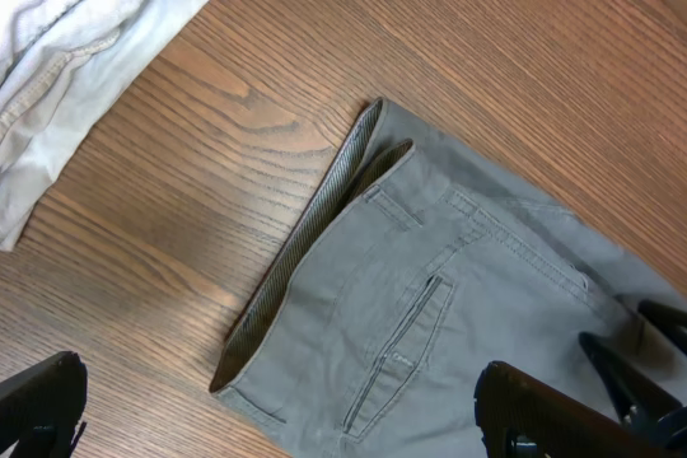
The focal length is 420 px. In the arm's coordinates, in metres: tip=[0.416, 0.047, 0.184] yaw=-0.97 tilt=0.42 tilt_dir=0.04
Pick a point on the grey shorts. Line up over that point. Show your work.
Grey shorts: pixel (439, 275)
Where the gripper would land: (217, 251)
Error right in the image ≈ 0.166 m
Error up in the image ≈ -0.022 m
Image right, in the arm's axes = (cos(yaw), sin(yaw)) = (cos(-0.97), sin(-0.97)) = (0.565, -0.825)
Image up, in the arm's axes = (-sin(yaw), cos(yaw)) = (0.825, 0.565)
Move = error right · image right + error up · image up = 0.166 · (0.565, -0.825) + (-0.022) · (0.825, 0.565) = (0.076, -0.149) m
New position = tip + move = (0.416, 0.047) + (0.076, -0.149) = (0.492, -0.102) m
Length of the move = √(0.076² + (-0.149)²) = 0.167 m
Lined up already (within 0.02 m)? 0.167 ≥ 0.02, so no
